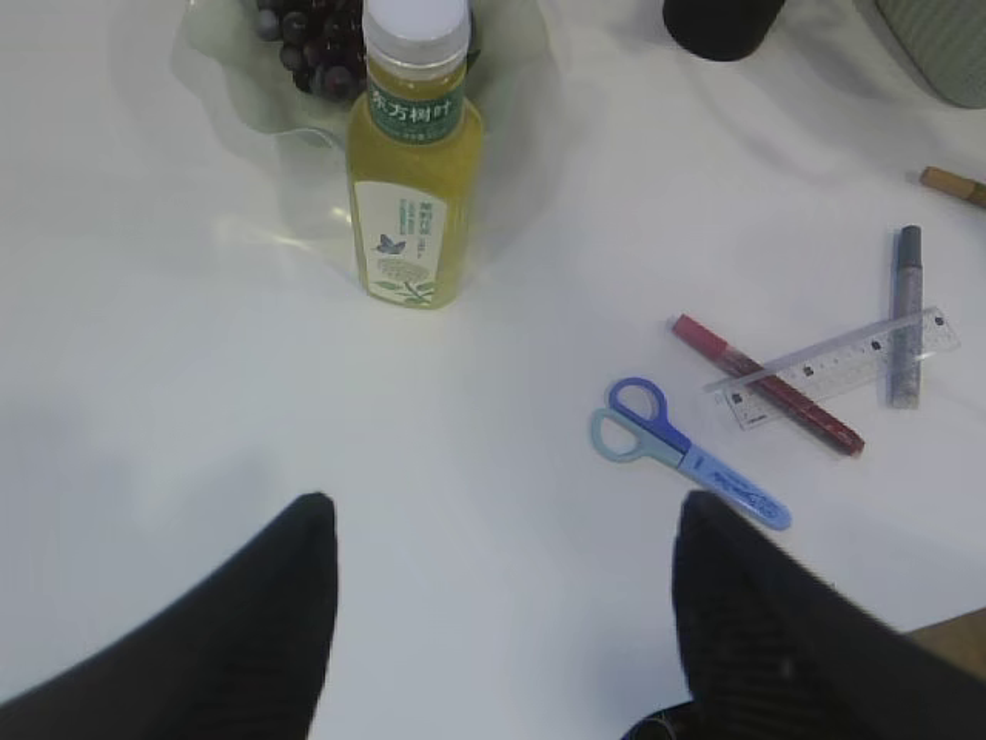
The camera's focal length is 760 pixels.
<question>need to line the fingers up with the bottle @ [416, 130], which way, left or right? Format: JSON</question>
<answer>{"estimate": "left"}</answer>
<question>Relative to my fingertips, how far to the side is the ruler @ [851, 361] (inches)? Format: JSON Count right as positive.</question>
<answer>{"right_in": 8}</answer>
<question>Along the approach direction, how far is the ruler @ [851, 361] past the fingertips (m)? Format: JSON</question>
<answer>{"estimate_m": 0.33}</answer>
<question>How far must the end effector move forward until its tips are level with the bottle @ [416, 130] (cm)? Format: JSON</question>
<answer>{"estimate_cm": 23}</answer>
